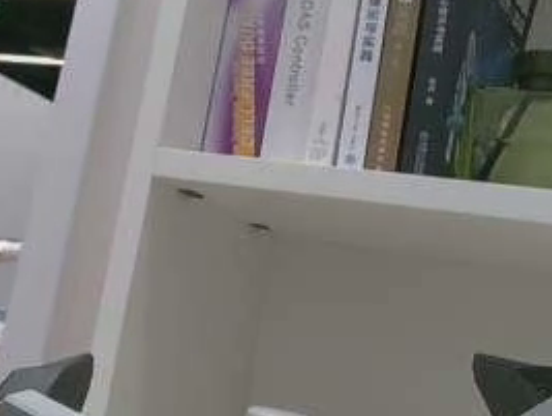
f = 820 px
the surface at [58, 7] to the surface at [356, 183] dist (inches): 268
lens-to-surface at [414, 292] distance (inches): 26
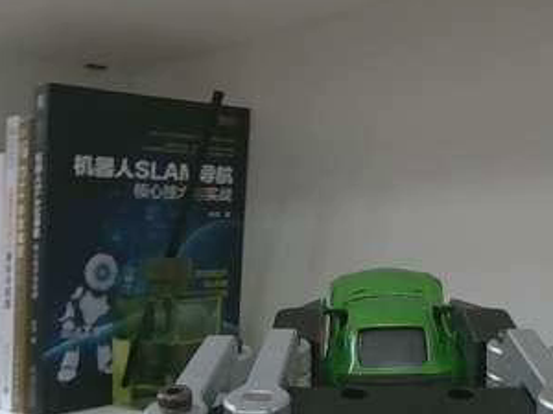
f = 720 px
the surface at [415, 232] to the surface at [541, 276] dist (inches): 5
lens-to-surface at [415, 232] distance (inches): 23
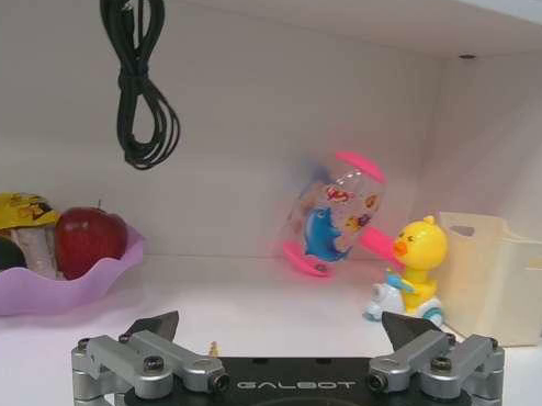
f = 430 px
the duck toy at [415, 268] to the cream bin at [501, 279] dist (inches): 3
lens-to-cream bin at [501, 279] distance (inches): 17
